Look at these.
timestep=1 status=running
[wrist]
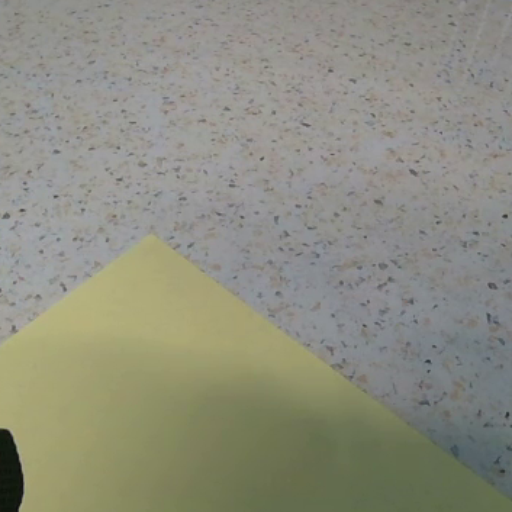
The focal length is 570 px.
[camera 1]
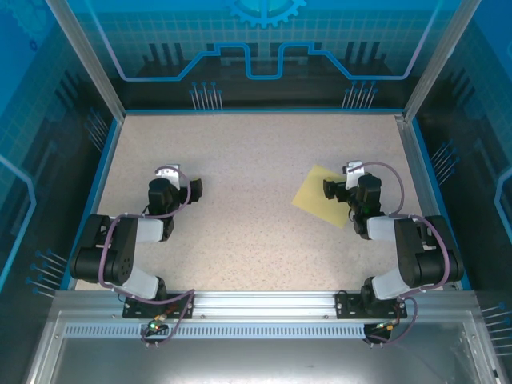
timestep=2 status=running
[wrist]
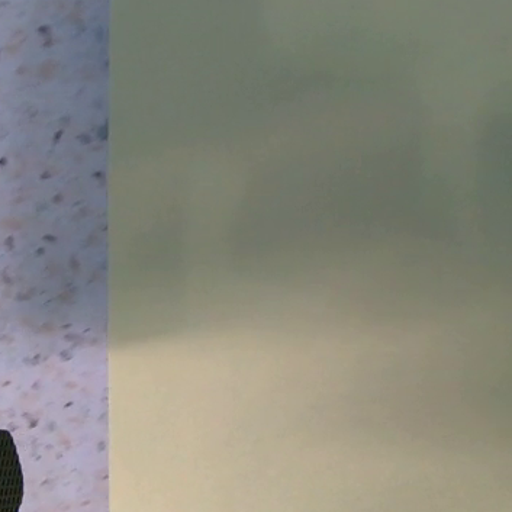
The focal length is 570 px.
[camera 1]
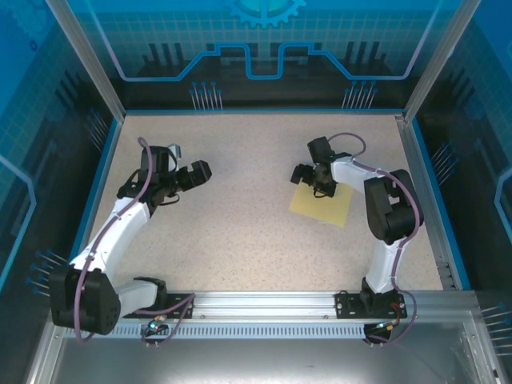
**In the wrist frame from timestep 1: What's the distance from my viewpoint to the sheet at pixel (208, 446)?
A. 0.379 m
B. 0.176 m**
B. 0.176 m

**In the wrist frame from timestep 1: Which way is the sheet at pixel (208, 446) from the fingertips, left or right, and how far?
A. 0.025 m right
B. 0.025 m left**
B. 0.025 m left

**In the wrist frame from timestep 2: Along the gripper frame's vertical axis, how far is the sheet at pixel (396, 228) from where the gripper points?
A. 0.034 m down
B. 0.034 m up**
B. 0.034 m up

